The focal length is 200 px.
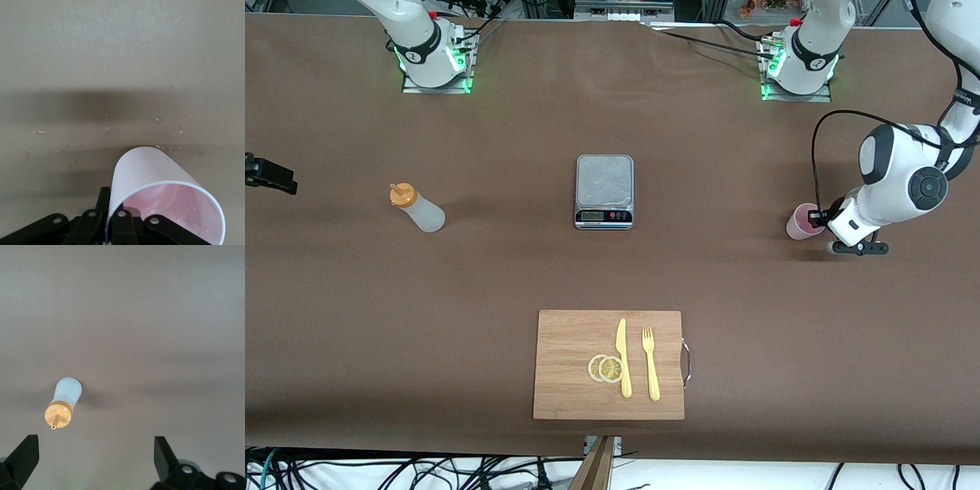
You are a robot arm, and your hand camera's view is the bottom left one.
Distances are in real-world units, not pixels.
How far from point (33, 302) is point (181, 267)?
37.1 cm

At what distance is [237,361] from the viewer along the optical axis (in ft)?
1.84

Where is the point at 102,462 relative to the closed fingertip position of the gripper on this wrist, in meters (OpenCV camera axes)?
(-0.041, 0.237, 0.447)

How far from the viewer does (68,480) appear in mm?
617

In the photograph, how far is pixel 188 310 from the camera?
512mm

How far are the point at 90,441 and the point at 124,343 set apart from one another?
310mm

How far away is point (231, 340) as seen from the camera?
21.37 inches

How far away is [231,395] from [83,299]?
0.49 m

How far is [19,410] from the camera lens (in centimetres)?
54.2

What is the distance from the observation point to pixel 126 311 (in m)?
0.50

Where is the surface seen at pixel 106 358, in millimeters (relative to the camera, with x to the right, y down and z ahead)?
(-43, -25, 525)

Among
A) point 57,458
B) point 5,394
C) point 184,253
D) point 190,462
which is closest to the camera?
point 184,253

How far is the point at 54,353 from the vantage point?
51.0cm

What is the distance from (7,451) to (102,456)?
29.1 centimetres

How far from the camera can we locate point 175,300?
1.650 feet

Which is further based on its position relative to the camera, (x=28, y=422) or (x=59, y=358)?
(x=28, y=422)

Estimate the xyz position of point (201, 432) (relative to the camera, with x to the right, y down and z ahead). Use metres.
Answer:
(0.240, 0.199, 0.610)

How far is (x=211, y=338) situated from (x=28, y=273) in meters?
0.49

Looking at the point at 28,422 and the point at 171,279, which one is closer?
the point at 171,279

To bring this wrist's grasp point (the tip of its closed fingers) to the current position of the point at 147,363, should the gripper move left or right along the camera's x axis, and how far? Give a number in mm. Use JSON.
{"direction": "right", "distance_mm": 86}

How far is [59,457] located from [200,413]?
44.5 cm

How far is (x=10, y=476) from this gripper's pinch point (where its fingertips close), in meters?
0.07

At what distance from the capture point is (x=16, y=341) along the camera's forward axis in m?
0.49

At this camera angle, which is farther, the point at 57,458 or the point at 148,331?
the point at 57,458

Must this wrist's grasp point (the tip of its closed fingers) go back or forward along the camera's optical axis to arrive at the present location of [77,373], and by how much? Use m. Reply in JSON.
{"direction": "forward", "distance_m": 0.366}

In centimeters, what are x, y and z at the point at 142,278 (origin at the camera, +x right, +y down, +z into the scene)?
(4.8, -21.8, 48.2)

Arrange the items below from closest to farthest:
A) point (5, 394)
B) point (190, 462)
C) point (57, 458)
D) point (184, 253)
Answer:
1. point (184, 253)
2. point (5, 394)
3. point (57, 458)
4. point (190, 462)
